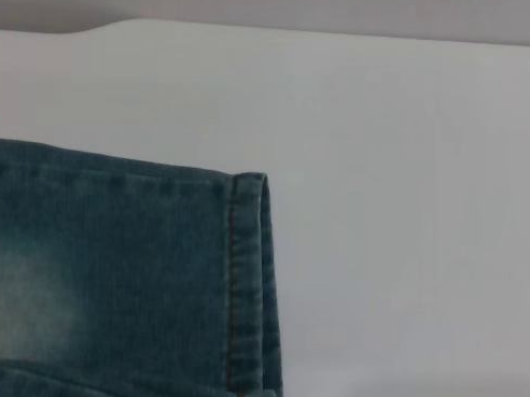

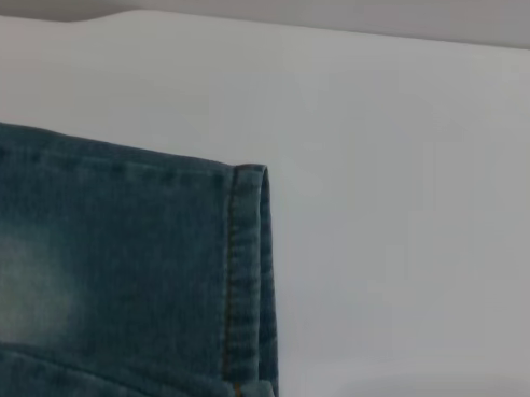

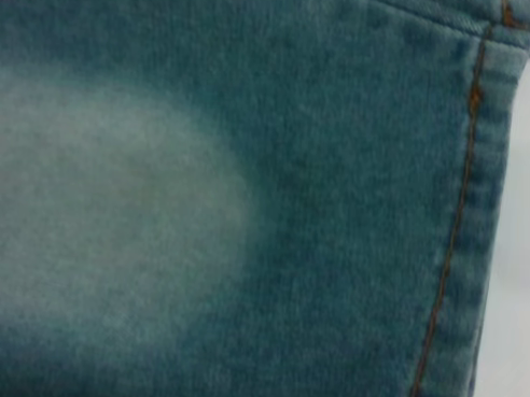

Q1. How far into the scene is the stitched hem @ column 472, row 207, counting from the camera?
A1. The stitched hem @ column 472, row 207 sits about 22.2 cm away.

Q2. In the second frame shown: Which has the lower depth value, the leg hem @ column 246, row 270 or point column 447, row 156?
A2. The leg hem @ column 246, row 270 sits closer.

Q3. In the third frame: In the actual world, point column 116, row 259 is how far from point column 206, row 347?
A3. About 4.4 cm apart.

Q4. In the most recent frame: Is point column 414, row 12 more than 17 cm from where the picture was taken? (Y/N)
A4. Y

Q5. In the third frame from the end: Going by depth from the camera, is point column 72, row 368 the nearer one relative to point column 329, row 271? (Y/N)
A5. Y

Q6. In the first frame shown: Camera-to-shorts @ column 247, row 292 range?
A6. It's 32.6 cm away.

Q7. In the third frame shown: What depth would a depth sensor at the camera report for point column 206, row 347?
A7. The camera is 21.5 cm from point column 206, row 347.

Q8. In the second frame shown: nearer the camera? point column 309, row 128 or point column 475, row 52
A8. It looks like point column 309, row 128 is nearer.

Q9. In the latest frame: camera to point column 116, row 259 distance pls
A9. Maybe 22.5 cm.

